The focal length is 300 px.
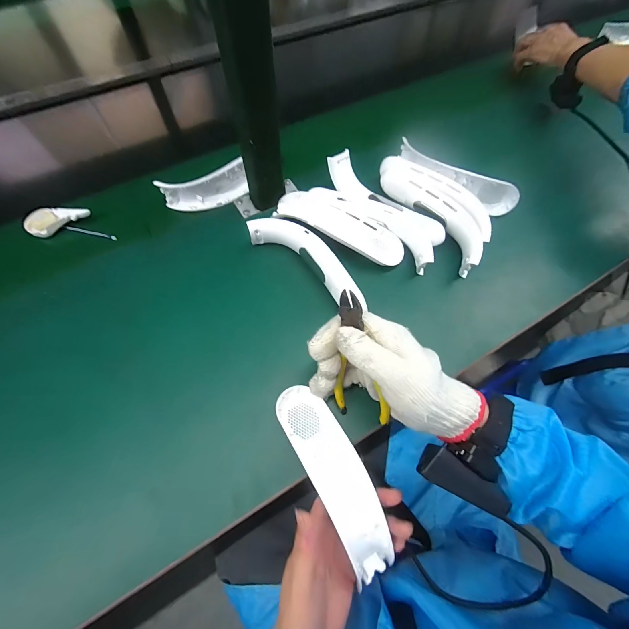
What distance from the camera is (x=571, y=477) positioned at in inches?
9.83

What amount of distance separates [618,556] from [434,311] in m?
0.276

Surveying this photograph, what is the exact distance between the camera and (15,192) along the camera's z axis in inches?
46.87

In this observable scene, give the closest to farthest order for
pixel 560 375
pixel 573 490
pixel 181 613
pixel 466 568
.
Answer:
pixel 573 490 → pixel 466 568 → pixel 560 375 → pixel 181 613

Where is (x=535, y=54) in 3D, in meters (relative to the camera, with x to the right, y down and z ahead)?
(0.438, -0.515, 0.601)

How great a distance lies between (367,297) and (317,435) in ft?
0.636

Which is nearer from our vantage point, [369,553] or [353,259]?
[369,553]

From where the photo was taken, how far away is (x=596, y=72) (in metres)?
0.501

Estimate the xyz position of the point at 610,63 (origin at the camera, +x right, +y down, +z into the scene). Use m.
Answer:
(0.472, -0.399, 0.482)

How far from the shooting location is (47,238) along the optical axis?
1.462ft

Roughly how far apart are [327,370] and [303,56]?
214.5cm

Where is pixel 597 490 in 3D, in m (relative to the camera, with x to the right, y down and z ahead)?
(0.238, 0.148, 0.254)

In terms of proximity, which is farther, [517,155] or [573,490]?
[517,155]

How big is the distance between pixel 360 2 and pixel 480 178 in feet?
5.775

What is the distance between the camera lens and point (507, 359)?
3.678 feet

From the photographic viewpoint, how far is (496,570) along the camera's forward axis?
0.326 metres

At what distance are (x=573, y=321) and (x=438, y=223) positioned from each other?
1.639 ft

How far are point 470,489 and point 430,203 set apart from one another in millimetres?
361

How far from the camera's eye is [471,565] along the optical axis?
33.2 cm

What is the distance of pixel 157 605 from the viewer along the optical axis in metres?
0.859

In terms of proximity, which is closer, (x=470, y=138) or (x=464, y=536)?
(x=464, y=536)

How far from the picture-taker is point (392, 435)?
1.817 ft

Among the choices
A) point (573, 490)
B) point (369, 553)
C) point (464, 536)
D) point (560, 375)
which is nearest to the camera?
point (573, 490)
